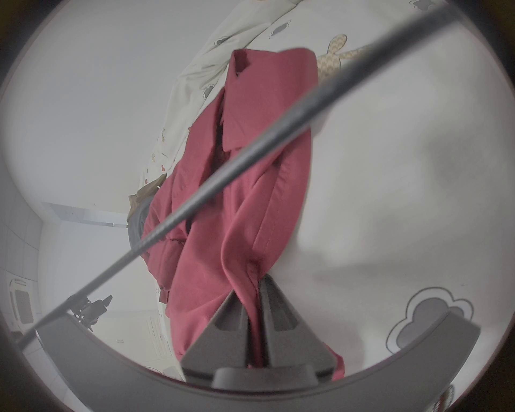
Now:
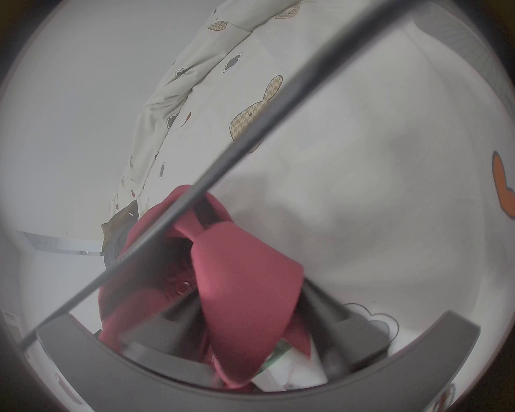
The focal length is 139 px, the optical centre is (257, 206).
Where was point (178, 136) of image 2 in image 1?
hidden
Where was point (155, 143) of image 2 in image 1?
[189, 114]
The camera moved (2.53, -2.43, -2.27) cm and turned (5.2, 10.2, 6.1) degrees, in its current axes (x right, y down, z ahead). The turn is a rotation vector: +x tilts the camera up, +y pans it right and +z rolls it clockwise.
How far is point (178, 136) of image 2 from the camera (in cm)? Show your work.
In image 1: hidden, so can't triangulate
Estimated depth ≈ 25.7 cm
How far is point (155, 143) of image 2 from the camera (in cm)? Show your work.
In image 1: (189, 114)
Lens distortion: too large to triangulate
Estimated depth ≈ 35.7 cm
